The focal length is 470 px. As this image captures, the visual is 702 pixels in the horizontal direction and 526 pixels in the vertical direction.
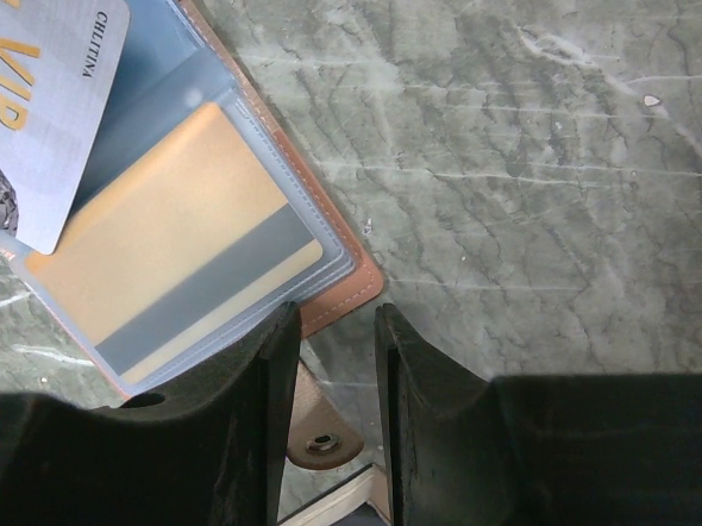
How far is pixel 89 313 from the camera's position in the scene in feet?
0.501

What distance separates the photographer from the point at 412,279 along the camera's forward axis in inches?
5.82

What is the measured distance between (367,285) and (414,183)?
0.114 ft

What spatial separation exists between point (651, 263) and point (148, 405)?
139 mm

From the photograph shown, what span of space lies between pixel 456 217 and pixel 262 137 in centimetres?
6.1

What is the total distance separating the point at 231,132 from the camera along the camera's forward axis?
0.130m

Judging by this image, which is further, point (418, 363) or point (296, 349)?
point (296, 349)

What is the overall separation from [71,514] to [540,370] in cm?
14.4

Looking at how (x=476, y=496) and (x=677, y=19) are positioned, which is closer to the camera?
(x=476, y=496)

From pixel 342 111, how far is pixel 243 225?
0.144 ft

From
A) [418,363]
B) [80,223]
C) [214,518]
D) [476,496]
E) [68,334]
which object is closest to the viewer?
[476,496]

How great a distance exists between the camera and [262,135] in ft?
0.427

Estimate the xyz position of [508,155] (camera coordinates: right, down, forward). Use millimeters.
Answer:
(45, -31, 133)

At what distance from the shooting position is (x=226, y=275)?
0.143 m

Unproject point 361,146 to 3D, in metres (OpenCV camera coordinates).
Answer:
(0.003, -0.034, 0.137)

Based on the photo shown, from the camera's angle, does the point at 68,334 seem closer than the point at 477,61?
No

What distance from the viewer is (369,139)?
0.136 metres

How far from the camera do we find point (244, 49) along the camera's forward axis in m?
0.132

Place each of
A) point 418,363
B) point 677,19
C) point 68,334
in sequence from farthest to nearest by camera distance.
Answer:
1. point 68,334
2. point 677,19
3. point 418,363

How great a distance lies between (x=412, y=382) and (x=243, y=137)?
8.5cm

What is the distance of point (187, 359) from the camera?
6.07 inches

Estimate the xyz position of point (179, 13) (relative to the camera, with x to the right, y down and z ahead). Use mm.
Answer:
(-47, -69, 127)

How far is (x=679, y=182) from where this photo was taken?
0.130m
